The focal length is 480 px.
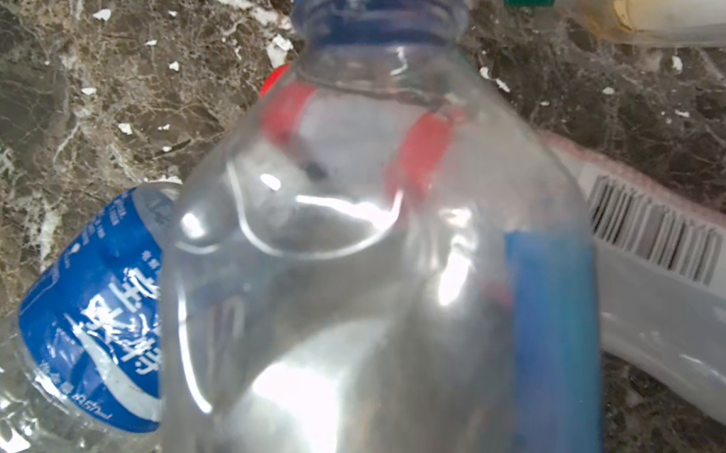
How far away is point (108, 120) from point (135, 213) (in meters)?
0.093

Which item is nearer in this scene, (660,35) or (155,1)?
(660,35)

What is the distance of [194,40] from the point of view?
21.5 cm

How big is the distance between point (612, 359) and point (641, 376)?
1.2 centimetres

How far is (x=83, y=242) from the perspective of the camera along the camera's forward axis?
5.83 inches

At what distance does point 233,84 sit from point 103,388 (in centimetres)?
12.3

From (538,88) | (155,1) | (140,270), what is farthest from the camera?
(155,1)

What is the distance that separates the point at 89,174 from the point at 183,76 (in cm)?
5.7

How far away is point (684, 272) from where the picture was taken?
123mm

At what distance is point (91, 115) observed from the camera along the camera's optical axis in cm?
21.9

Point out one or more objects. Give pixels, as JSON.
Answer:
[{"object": "clear blue-capped bottle", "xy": [372, 304]}]

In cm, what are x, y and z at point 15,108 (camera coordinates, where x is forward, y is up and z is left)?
(22.5, 5.2, 15.9)

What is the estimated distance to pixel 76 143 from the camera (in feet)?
0.717

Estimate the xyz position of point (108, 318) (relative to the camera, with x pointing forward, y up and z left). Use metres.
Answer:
(0.140, -0.024, 0.071)

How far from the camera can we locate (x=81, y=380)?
5.56 inches

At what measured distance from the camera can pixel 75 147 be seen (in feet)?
0.716

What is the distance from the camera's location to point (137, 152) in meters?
0.214
